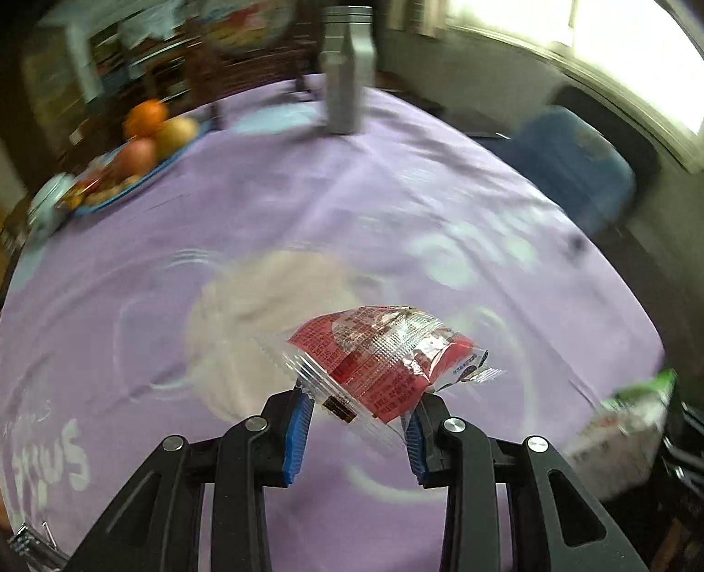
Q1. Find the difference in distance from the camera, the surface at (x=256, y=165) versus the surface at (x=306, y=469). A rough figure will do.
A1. 8 inches

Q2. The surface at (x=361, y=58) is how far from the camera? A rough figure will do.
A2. 12 inches

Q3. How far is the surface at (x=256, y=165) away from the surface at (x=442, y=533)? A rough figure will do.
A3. 17 inches

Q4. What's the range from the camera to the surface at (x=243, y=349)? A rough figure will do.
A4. 8 inches

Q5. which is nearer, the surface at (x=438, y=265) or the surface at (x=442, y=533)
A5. the surface at (x=442, y=533)

